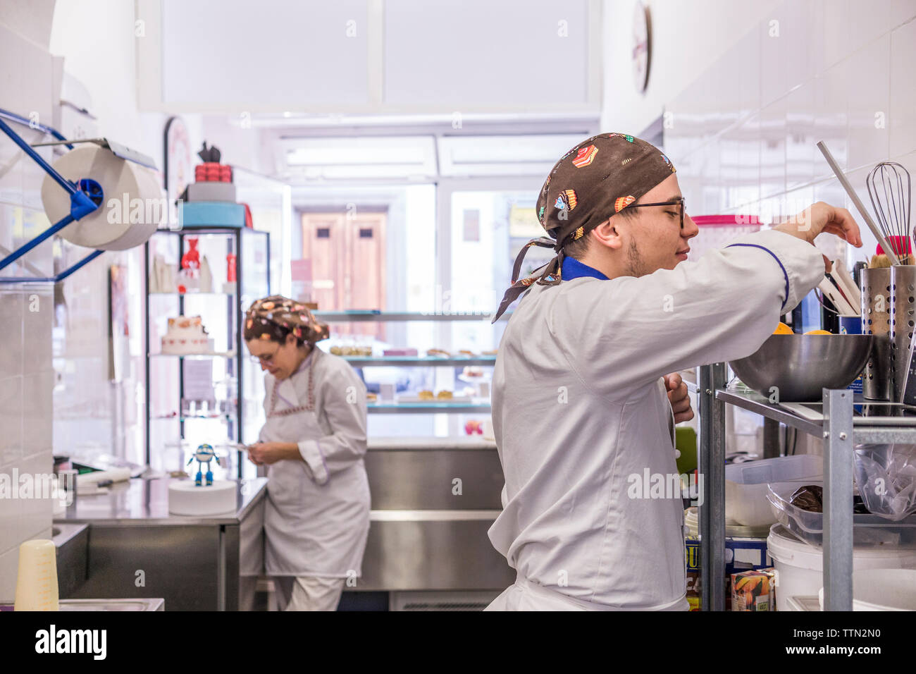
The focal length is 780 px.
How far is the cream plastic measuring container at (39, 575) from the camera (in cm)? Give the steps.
Opposite edges: (36, 539), (36, 611)
Physical span ≈ 14.0 cm
Span in the image = 611 − 539 = 72 px
Depth = focal length × physical span / span in the image = 780 × 14.0 / 72 = 151.7 cm
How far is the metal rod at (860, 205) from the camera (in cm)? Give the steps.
Opposite edges: (819, 141), (898, 265)
Physical span ≈ 23.2 cm
Span in the image = √((898 − 819)² + (265 − 141)²) = 147 px
Depth = focal length × physical span / span in the image = 780 × 23.2 / 147 = 123.1 cm
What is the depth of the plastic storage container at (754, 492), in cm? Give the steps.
Opposite edges: (725, 490), (822, 479)
Physical span ≈ 22.3 cm
Span in the image = √((822 − 725)² + (490 − 479)²) = 98 px
Depth = focal length × physical span / span in the image = 780 × 22.3 / 98 = 177.5 cm
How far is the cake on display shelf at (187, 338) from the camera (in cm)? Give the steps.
Opposite edges: (161, 343), (213, 343)
Physical span ≈ 30.3 cm
Span in the image = 213 − 161 = 52 px
Depth = focal length × physical span / span in the image = 780 × 30.3 / 52 = 454.5 cm
